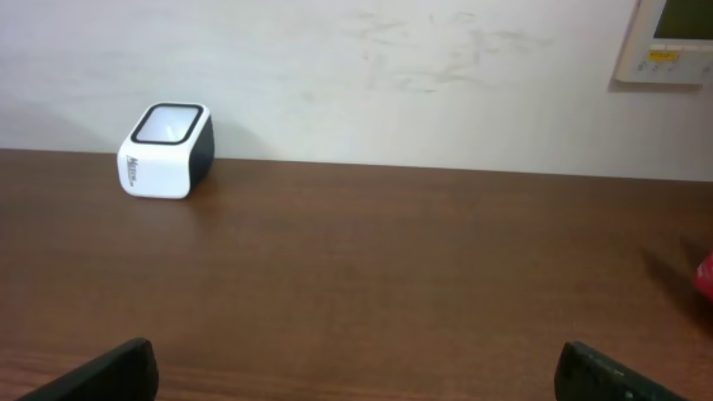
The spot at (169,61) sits 22.8 inches from the camera.
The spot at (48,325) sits 12.9 inches from the camera.
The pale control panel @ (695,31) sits 21.2 inches from the camera.
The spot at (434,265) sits 16.4 inches from the camera.
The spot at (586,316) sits 14.1 inches from the camera.
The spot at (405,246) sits 17.5 inches from the camera.
